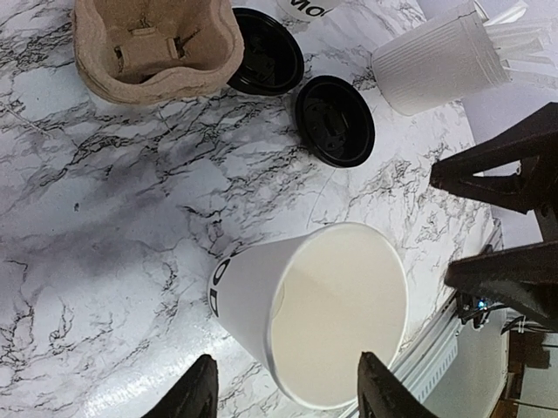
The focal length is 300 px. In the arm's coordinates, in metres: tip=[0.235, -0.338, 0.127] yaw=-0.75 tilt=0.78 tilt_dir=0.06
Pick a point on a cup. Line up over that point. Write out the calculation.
Cup: at (264, 300)
Spot straight below the gripper: (272, 359)
Offset right in the image: about -0.001 m
Offset up in the image: about 0.023 m
Image right, in the arm's axes = (cos(yaw), sin(yaw)) = (cos(-0.75), sin(-0.75)) = (0.732, -0.682)
Image up, in the arm's axes = (-sin(yaw), cos(yaw)) = (0.682, 0.732)
Move = offset right * image right + offset up * image up = -0.001 * (0.732, -0.682) + 0.023 * (0.682, 0.732) = (0.015, 0.018) m
New position = tip + move = (0.235, -0.338) + (0.015, 0.018) = (0.250, -0.320) m
Length of the move = sqrt(0.015^2 + 0.018^2) = 0.023 m
Lined up to begin with (within 0.02 m)? 0.023 >= 0.02, so no
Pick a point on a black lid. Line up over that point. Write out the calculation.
Black lid: at (272, 67)
Spot straight below the gripper: (272, 359)
Offset right in the image: about 0.064 m
Offset up in the image: about 0.199 m
Image right, in the arm's axes = (cos(yaw), sin(yaw)) = (cos(-0.75), sin(-0.75)) = (0.732, -0.682)
Image up, in the arm's axes = (-sin(yaw), cos(yaw)) = (0.682, 0.732)
Move = offset right * image right + offset up * image up = 0.064 * (0.732, -0.682) + 0.199 * (0.682, 0.732) = (0.183, 0.102) m
New position = tip + move = (0.235, -0.338) + (0.183, 0.102) = (0.418, -0.236) m
Length of the move = sqrt(0.183^2 + 0.102^2) = 0.210 m
Lined up to begin with (within 0.02 m)? 0.210 >= 0.02, so no
